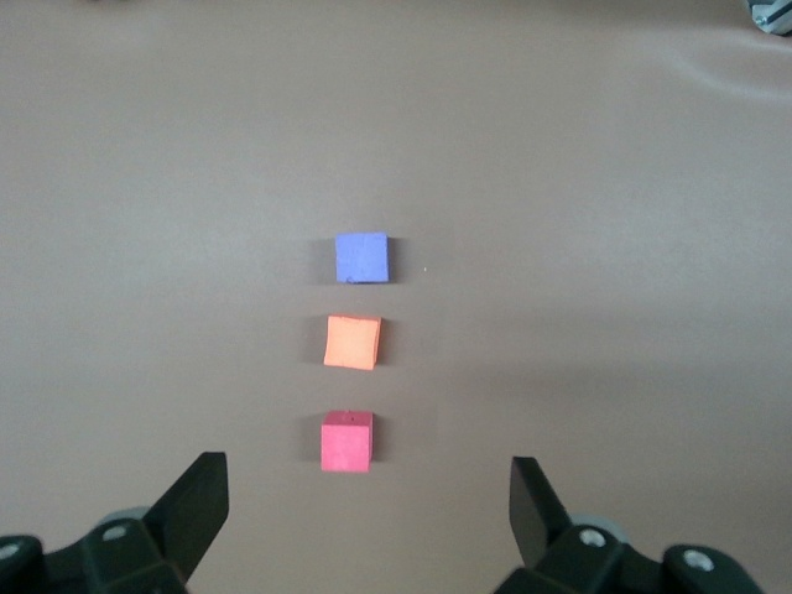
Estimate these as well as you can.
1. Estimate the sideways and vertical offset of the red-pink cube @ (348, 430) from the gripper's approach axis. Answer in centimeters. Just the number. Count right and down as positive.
[-5.5, 13.5]
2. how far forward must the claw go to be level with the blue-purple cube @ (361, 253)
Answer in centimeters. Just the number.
42.6
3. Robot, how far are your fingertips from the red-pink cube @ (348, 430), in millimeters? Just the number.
447
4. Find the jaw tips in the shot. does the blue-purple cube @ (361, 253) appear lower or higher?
higher
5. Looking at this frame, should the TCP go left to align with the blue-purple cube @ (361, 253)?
yes
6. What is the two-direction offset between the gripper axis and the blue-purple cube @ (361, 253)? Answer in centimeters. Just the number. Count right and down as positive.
[-3.6, -8.5]
